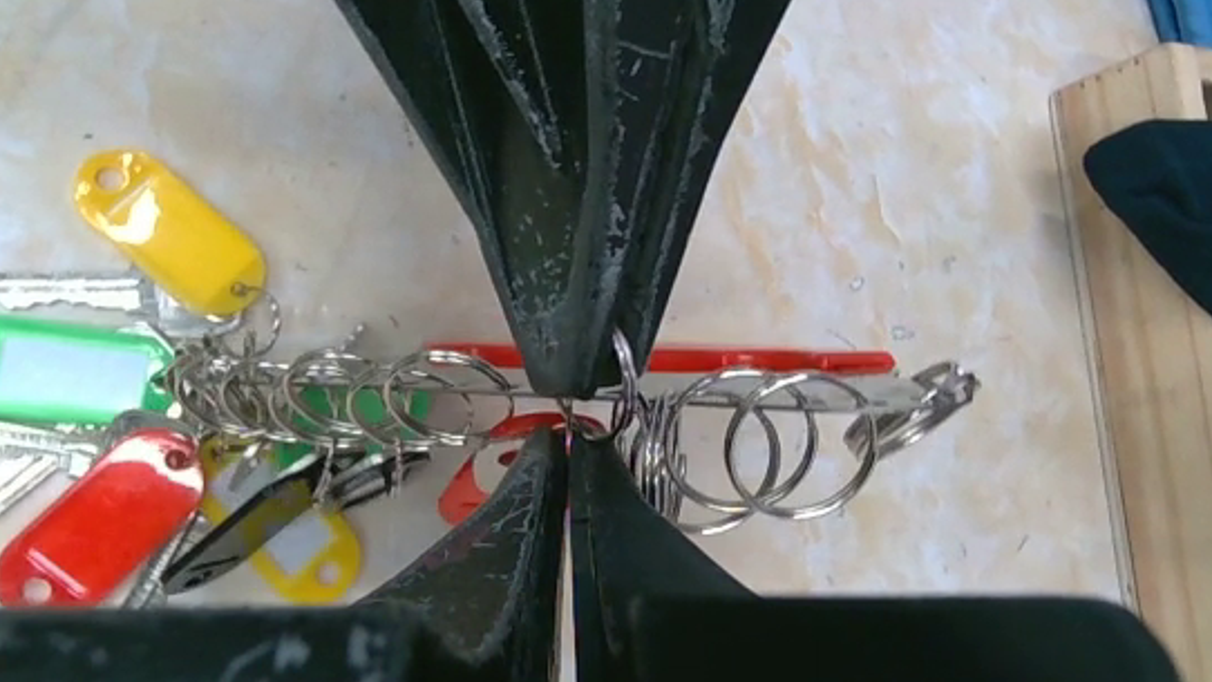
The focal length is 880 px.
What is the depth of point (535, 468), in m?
0.121
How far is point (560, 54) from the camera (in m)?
0.107
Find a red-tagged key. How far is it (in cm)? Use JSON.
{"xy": [117, 515], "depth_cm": 18.4}
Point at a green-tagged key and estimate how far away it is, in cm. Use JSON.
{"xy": [27, 370], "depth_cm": 19.2}
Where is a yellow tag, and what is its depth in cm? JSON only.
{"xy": [133, 197], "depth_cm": 20.5}
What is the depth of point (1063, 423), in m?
0.336
